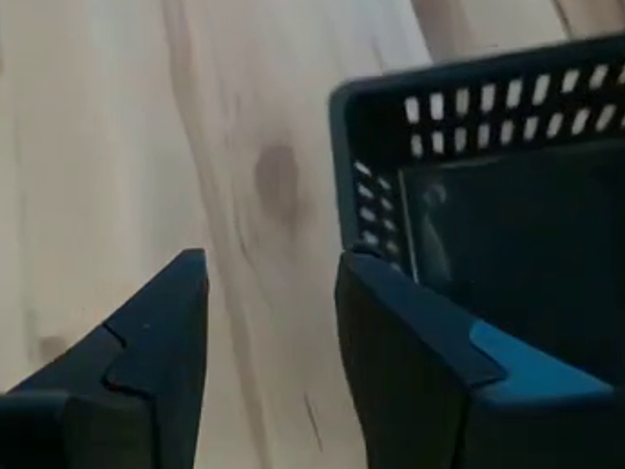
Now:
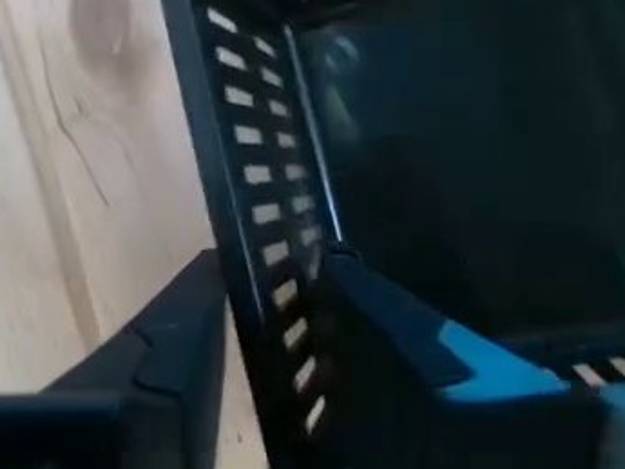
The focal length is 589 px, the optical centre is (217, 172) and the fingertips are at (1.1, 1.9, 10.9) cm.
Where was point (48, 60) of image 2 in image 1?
[236, 205]
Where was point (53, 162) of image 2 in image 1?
[235, 276]
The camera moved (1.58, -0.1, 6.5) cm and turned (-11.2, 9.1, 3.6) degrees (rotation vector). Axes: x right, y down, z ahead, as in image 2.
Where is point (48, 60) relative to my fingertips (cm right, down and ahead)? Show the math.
Match in image 1: (236, 205)
Lens distortion: small
Without the rotation = (236, 205) rotated by (11.2, -9.1, -3.6) degrees = (140, 91)
Parallax in x = 140 - 48 = 92 px
Pixels from centre = 140 - 217 = -77 px
Depth = (focal length · move right - pixels from centre · move ahead) / parallax = (589 · 1.58 - (-77) · 6.5) / 92 = (930.62 - (-500.5)) / 92 = 1431.12 / 92 = 15.6 cm
Right of the camera = (x - centre x) · depth / focal length = (48 - 217) · 15.6 / 589 = -4.5 cm
Down from the camera = (y - centre y) · depth / focal length = (60 - 172) · 15.6 / 589 = -3.0 cm
From the fingertips = (right, down, depth) - fingertips = (-4.5, -3.0, 15.6) - (1.1, 1.9, 10.9) = (-5.6, -4.9, 4.7) cm
If I closed now, would that point be between the fingertips? no
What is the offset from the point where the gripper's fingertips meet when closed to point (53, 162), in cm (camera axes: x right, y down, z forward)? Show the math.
Match in image 1: (235, 276)
Lens distortion: small
Without the rotation = (235, 276) rotated by (11.2, -9.1, -3.6) degrees = (144, 162)
Parallax in x = 144 - 53 = 91 px
Pixels from centre = 144 - 217 = -73 px
Depth = (focal length · move right - pixels from centre · move ahead) / parallax = (589 · 1.58 - (-73) · 6.5) / 91 = (930.62 - (-474.5)) / 91 = 1405.12 / 91 = 15.4 cm
Right of the camera = (x - centre x) · depth / focal length = (53 - 217) · 15.4 / 589 = -4.3 cm
Down from the camera = (y - centre y) · depth / focal length = (162 - 172) · 15.4 / 589 = -0.3 cm
From the fingertips = (right, down, depth) - fingertips = (-4.3, -0.3, 15.4) - (1.1, 1.9, 10.9) = (-5.4, -2.2, 4.5) cm
If I closed now, would that point be between the fingertips? no
